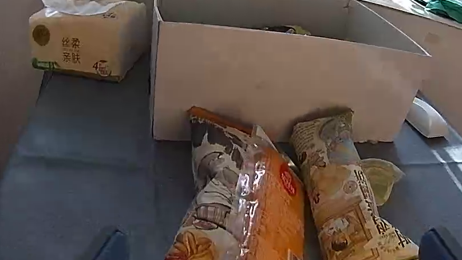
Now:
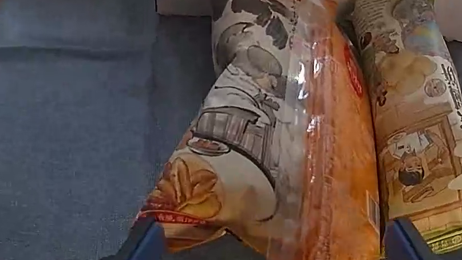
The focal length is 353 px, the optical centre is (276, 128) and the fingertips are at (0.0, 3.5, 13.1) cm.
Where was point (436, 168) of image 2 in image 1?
[354, 237]
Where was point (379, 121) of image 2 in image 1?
[316, 213]
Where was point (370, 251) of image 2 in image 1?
out of view
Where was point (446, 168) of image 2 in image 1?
[361, 236]
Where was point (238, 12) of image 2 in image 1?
[213, 144]
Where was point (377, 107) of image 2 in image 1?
[313, 204]
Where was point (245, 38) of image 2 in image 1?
[220, 163]
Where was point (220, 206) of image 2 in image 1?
[212, 258]
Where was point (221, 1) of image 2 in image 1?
[199, 134]
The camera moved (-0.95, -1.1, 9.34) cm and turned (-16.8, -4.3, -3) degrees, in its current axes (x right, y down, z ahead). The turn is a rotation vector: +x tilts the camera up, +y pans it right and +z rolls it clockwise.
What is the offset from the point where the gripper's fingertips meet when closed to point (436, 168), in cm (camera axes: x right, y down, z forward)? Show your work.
Same point in image 1: (354, 237)
Lens distortion: too large to triangulate
Depth by eye: about 14.6 cm
Right of the camera: about 7.2 cm
Down from the camera: about 1.8 cm
From the fingertips = (right, down, depth) - fingertips = (7.2, 1.8, 14.6) - (0.0, 3.5, 13.1) = (7.2, -1.7, 1.5) cm
Would closing now pinch that exact spot? no
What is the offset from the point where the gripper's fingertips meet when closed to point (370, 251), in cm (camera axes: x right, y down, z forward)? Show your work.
Same point in image 1: out of view, so can't triangulate
Depth by eye: about 12.0 cm
Right of the camera: about 3.4 cm
Down from the camera: about 4.5 cm
From the fingertips = (right, down, depth) - fingertips = (3.4, 4.5, 12.0) - (0.0, 3.5, 13.1) = (3.4, 1.0, -1.1) cm
Would closing now pinch that exact spot? maybe
